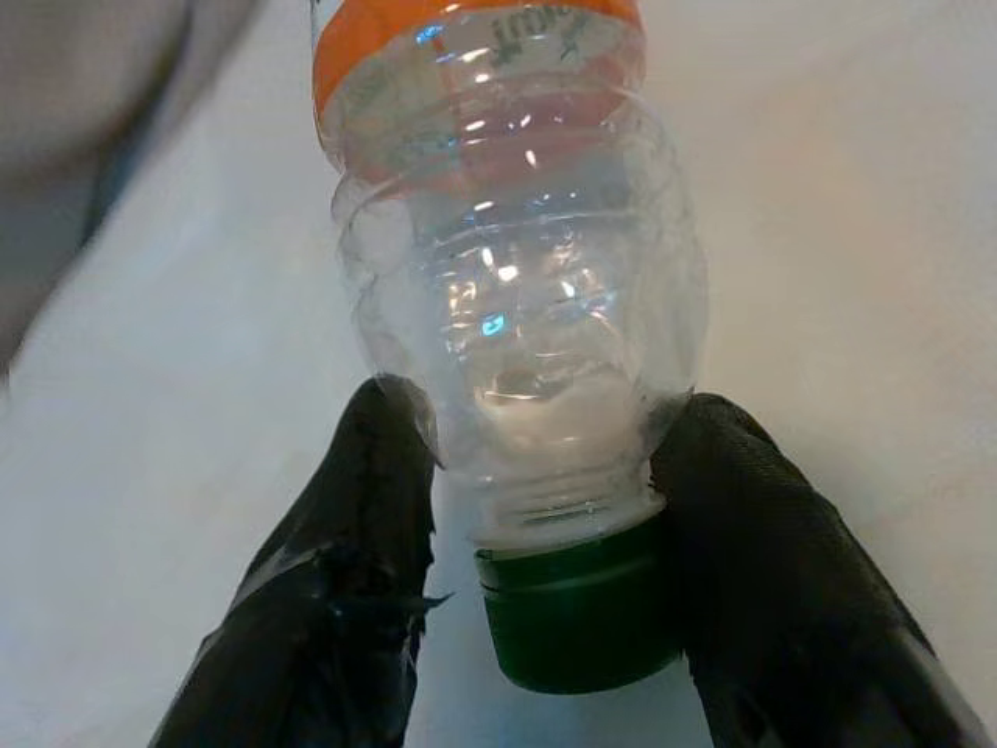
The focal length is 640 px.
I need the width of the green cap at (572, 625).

~23 millimetres.

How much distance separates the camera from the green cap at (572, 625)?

~76 millimetres.

